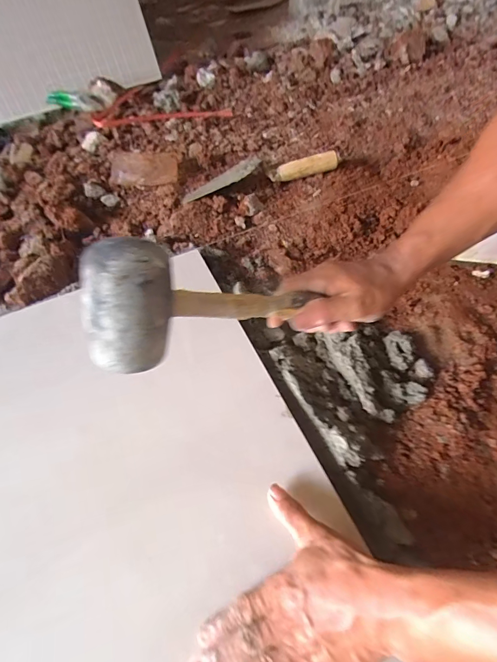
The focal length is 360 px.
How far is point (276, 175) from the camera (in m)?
0.670
